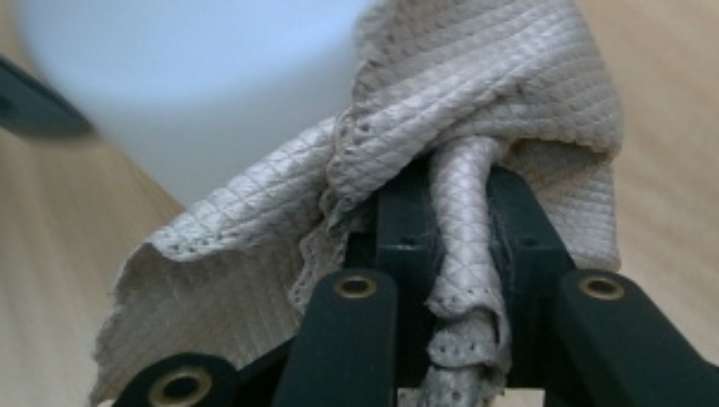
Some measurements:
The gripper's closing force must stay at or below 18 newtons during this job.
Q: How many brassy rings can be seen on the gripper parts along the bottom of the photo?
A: Three rings
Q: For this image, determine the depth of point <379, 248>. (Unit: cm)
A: About 7.6 centimeters
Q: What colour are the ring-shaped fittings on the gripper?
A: The ring-shaped fittings are a brassy gold colour.
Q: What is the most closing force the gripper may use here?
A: The gripper may use at most 18 newtons of closing force.
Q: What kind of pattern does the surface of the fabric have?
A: A criss-cross, diamond-like texture
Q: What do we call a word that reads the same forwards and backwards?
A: A word that reads the same in both directions is called a palindrome.
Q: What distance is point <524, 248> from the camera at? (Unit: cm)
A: About 7.4 centimeters
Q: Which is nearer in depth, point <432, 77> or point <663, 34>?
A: Point <432, 77>
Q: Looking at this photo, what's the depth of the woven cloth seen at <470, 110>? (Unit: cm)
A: About 8.6 centimeters
